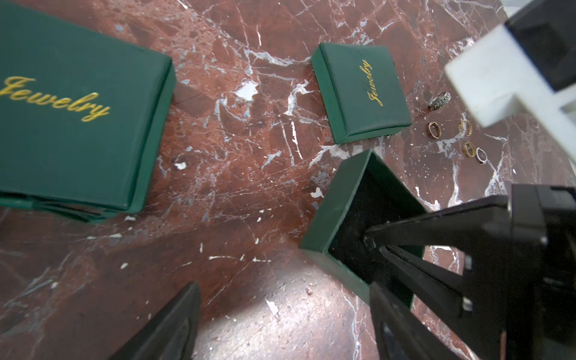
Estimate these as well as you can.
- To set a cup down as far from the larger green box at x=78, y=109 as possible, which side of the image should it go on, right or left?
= right
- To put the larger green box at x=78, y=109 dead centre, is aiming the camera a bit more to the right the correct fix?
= no
